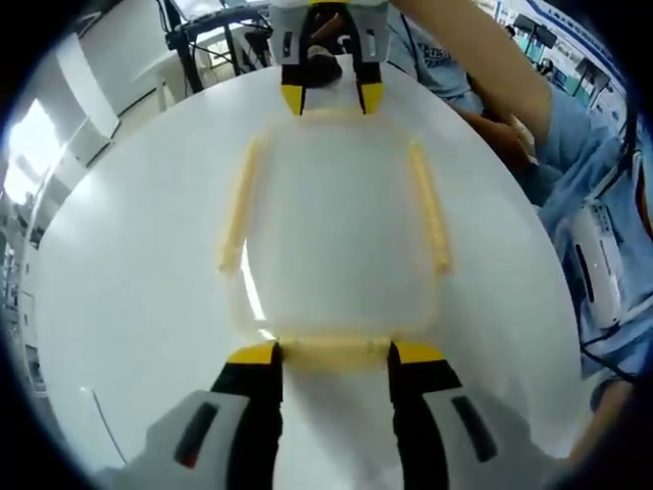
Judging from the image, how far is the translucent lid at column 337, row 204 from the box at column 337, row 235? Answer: Around 1.0 inches, point to point.
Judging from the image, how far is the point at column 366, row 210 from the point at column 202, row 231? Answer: Around 5.3 inches, point to point.
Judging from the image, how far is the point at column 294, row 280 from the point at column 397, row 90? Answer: Around 11.4 inches, point to point.
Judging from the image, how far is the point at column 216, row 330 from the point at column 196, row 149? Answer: Around 7.9 inches, point to point.
